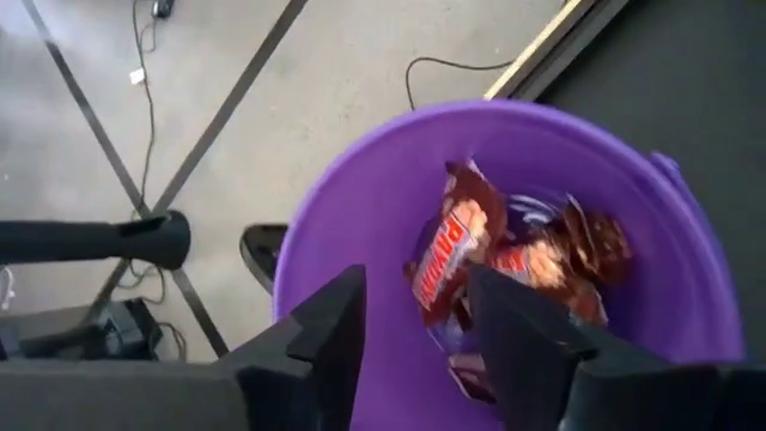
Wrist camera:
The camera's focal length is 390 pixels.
Left or right: where is the purple bucket at (348, 204) relative to the jaws?
Left for the purple bucket at (348, 204).
What's the depth to the purple bucket at (348, 204), in cm?
Estimated at 14.9 centimetres.
